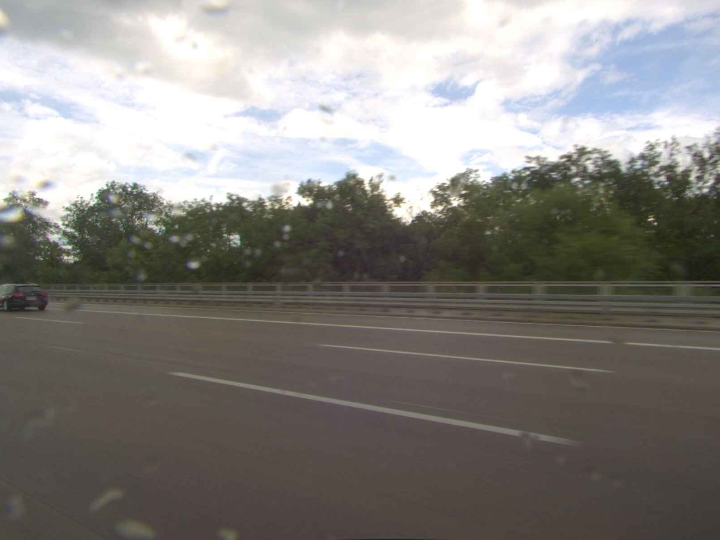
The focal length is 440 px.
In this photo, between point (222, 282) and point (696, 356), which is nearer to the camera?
point (696, 356)

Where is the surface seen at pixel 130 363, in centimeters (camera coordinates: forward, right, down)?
(852, -428, 168)

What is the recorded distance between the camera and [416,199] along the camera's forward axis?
1796 inches

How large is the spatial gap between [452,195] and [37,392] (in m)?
48.6

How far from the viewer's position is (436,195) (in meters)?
43.7

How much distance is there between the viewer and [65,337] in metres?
12.6

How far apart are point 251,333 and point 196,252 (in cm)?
2203

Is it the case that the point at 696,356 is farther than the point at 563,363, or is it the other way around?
the point at 696,356

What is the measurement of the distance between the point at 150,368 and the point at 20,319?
14.6m

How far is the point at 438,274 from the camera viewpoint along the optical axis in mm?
33764

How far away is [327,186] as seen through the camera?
4097 centimetres

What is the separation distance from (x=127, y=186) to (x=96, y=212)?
6.59m

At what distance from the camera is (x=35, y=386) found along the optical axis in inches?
264

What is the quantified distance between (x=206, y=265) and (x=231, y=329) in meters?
20.0

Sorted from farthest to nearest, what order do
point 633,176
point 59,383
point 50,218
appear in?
point 50,218 → point 633,176 → point 59,383

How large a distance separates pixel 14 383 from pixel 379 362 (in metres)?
5.73

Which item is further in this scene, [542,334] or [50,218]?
[50,218]

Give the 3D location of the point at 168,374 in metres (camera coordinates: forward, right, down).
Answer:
(7.42, -3.12, 1.65)

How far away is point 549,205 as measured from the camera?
24668 millimetres

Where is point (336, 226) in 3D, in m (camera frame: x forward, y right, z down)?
(35.65, -1.85, -3.38)

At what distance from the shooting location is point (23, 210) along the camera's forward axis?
7599 cm

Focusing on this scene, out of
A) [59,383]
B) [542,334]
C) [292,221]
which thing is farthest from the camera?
[292,221]

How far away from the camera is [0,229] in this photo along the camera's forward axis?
6557 centimetres
